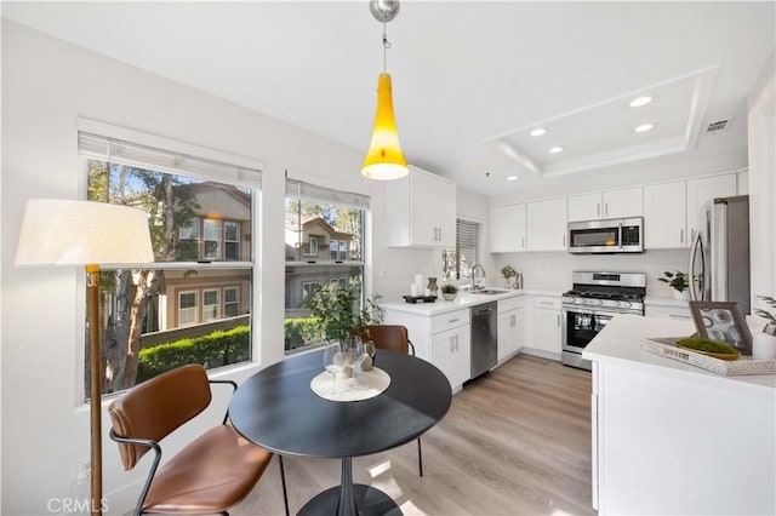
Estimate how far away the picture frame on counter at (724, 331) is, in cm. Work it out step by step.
Opposite edges: (695, 329), (749, 329)
Actual span ≈ 23.8 cm
Apparent span = 749 − 695 = 54 px
Focal length ≈ 290 px
Depth = focal length × actual span / apparent span = 290 × 23.8 / 54 = 127.8 cm
